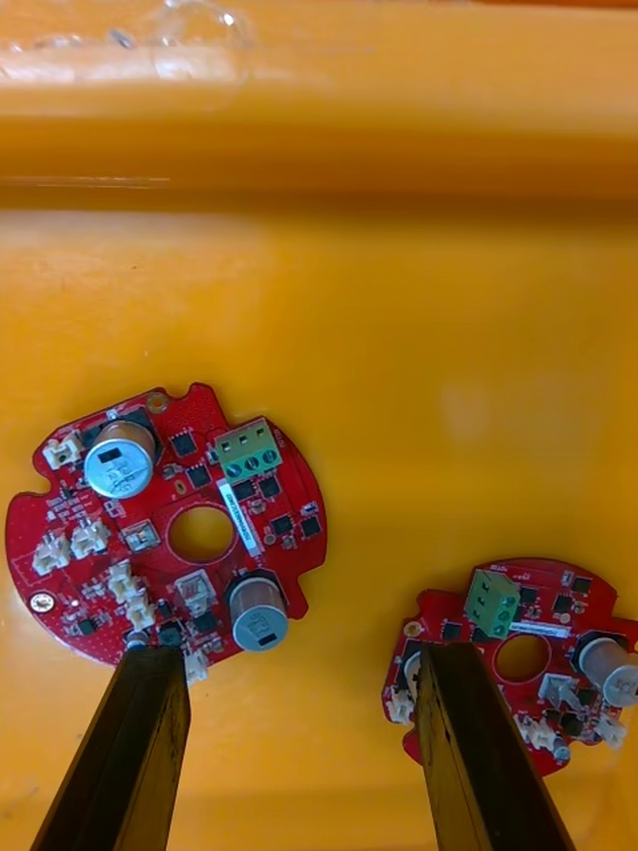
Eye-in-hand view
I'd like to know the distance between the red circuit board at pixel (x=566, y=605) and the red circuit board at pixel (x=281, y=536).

101 millimetres

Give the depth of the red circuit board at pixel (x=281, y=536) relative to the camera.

161 millimetres

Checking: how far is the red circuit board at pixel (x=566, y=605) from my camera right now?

176 millimetres

